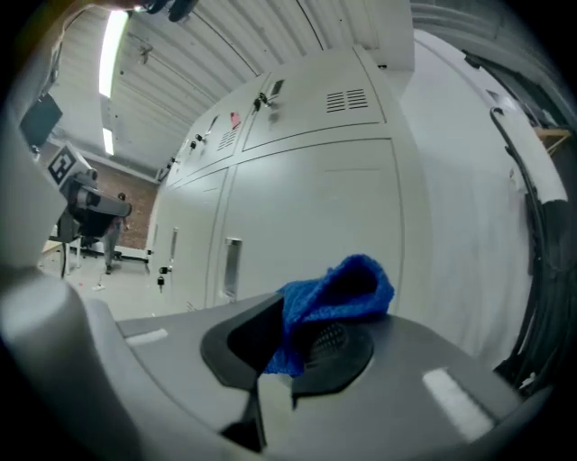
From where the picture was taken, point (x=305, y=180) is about 17cm away.
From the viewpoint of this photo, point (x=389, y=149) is 13cm away.
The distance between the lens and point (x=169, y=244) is 36cm.
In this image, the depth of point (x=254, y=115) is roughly 27cm.
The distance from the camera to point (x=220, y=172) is 28cm.
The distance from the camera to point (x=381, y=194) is 13cm.
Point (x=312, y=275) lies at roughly 15cm from the camera.
